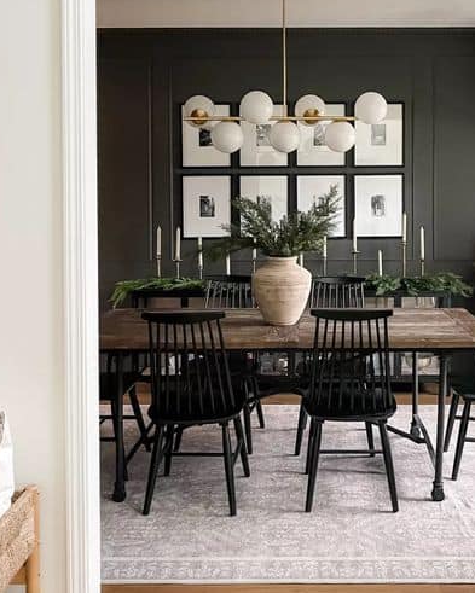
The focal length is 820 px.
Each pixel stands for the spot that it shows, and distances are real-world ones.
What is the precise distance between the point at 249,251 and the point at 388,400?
2.82 meters

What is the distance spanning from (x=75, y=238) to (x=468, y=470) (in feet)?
9.19

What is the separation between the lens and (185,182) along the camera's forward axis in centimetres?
648

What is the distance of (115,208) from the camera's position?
653 centimetres

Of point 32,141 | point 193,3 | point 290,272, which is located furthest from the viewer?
point 193,3

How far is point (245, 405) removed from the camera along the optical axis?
13.8ft

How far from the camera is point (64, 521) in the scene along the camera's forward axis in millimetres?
2515

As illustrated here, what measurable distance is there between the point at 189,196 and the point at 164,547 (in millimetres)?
3518

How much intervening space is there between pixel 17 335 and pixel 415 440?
276 cm

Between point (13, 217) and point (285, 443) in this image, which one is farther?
point (285, 443)

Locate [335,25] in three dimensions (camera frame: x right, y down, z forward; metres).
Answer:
(0.75, -2.07, 6.18)

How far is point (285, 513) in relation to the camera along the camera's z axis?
12.5 feet

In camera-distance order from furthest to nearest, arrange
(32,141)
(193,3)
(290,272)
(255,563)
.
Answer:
(193,3)
(290,272)
(255,563)
(32,141)

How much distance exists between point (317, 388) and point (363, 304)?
178 centimetres

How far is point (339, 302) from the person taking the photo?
226 inches

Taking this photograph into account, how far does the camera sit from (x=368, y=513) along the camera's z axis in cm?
378

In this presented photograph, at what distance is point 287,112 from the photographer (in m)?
6.16

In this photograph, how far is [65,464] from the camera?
249cm

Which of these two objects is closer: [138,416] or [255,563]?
[255,563]

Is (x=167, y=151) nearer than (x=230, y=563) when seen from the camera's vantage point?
No

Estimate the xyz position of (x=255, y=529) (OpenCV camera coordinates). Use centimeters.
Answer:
(8, 101, 363)

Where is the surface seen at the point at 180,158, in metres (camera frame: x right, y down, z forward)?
(-0.45, -1.09, 6.48)

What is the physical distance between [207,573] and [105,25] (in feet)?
14.7
